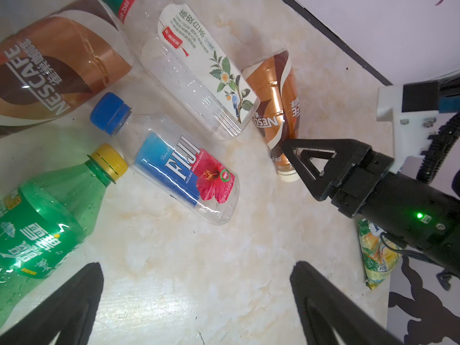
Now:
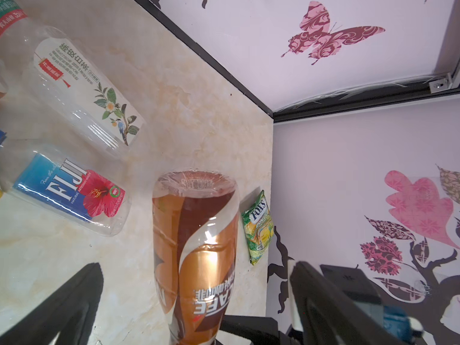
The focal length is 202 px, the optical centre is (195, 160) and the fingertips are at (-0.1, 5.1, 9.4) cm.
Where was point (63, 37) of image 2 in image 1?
[183, 2]
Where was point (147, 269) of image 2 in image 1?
[247, 268]
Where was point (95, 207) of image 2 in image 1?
[207, 190]
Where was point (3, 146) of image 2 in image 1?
[128, 121]
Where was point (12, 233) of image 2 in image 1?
[130, 208]
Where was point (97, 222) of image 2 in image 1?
[208, 207]
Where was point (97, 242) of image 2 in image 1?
[200, 229]
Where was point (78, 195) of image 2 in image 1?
[192, 175]
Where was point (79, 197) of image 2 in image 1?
[193, 177]
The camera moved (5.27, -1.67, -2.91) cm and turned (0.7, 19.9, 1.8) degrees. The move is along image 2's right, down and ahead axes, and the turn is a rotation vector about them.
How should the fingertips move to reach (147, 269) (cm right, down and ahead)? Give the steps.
Same point in image 1: (247, 268)
Lens distortion: small
Without the rotation = (247, 268) rotated by (-0.7, -19.9, -1.8) degrees = (179, 267)
Parallax in x = 179 - 147 = 32 px
Pixels from centre = 179 - 195 = -16 px
Depth = (focal length × move right - pixels from centre × move ahead) / parallax = (202 × 5.27 - (-16) × (-2.91)) / 32 = (1064.54 - 46.56) / 32 = 1017.98 / 32 = 31.8 cm
Right of the camera ≈ -7.5 cm
Down from the camera ≈ 16.1 cm
Offset = (right, down, depth) - fingertips = (-7.5, 16.1, 31.8) - (-0.1, 5.1, 9.4) = (-7.4, 11.0, 22.4) cm
Would the fingertips close on that exact spot? no
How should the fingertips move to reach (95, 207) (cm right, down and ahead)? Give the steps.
Same point in image 1: (207, 190)
Lens distortion: small
Without the rotation = (207, 190) rotated by (-0.7, -19.9, -1.8) degrees = (136, 195)
Parallax in x = 136 - 95 = 41 px
Pixels from centre = 136 - 195 = -59 px
Depth = (focal length × move right - pixels from centre × move ahead) / parallax = (202 × 5.27 - (-59) × (-2.91)) / 41 = (1064.54 - 171.69) / 41 = 892.85 / 41 = 21.8 cm
Right of the camera ≈ -10.7 cm
Down from the camera ≈ 4.7 cm
Offset = (right, down, depth) - fingertips = (-10.7, 4.7, 21.8) - (-0.1, 5.1, 9.4) = (-10.6, -0.4, 12.4) cm
Would the fingertips close on that exact spot? no
